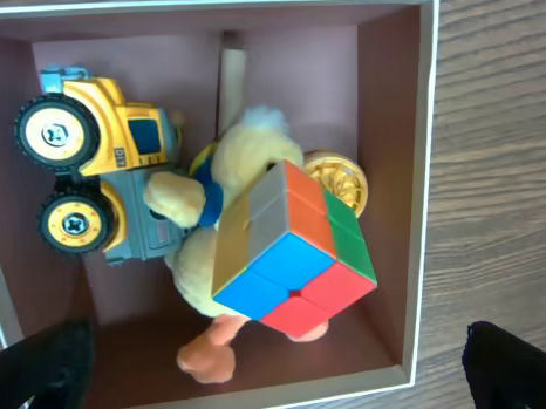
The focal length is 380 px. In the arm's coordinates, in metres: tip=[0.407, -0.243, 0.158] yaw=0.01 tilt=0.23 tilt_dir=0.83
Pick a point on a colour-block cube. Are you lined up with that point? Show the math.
Colour-block cube: at (294, 270)
Spot straight below the gripper: (256, 246)
Gap right in the picture ≈ 0.014 m
Gap up in the picture ≈ -0.009 m
Picture right, in the arm's axes = (cos(yaw), sin(yaw)) = (cos(0.01), sin(0.01)) = (1.000, 0.010)
Picture up, in the arm's axes = (-sin(yaw), cos(yaw)) = (-0.010, 1.000)
Move = gap right × picture right + gap up × picture up = 0.014 × (1.000, 0.010) + (-0.009) × (-0.010, 1.000) = (0.014, -0.009) m
Target = tip + move = (0.407, -0.243) + (0.014, -0.009) = (0.421, -0.252) m
Distance to move = √(0.014² + (-0.009)²) = 0.017 m
Lined up (within 0.02 m)? 0.017 < 0.02, so yes
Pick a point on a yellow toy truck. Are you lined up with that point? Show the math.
Yellow toy truck: at (101, 138)
Spot straight below the gripper: (256, 246)
Gap right in the picture ≈ -0.067 m
Gap up in the picture ≈ 0.036 m
Picture right, in the arm's axes = (cos(yaw), sin(yaw)) = (cos(0.01), sin(0.01)) = (1.000, 0.010)
Picture up, in the arm's axes = (-sin(yaw), cos(yaw)) = (-0.010, 1.000)
Move = gap right × picture right + gap up × picture up = -0.067 × (1.000, 0.010) + 0.036 × (-0.010, 1.000) = (-0.067, 0.035) m
Target = tip + move = (0.407, -0.243) + (-0.067, 0.035) = (0.340, -0.208) m
Distance to move = √((-0.067)² + 0.035²) = 0.076 m
Lined up (within 0.02 m)? 0.076 ≥ 0.02, so no
